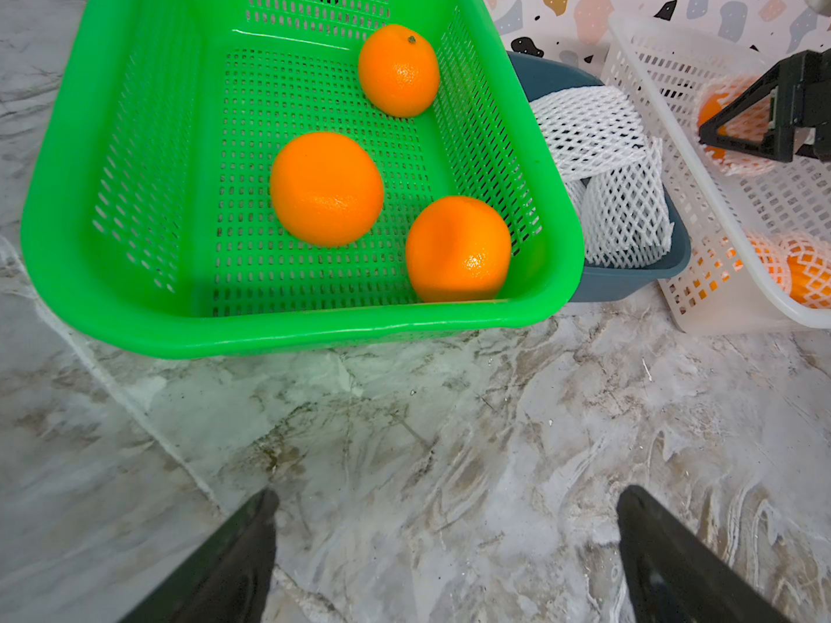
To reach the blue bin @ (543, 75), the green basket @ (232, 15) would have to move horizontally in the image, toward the right.
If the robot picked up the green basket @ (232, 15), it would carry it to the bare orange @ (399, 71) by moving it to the right in the frame.
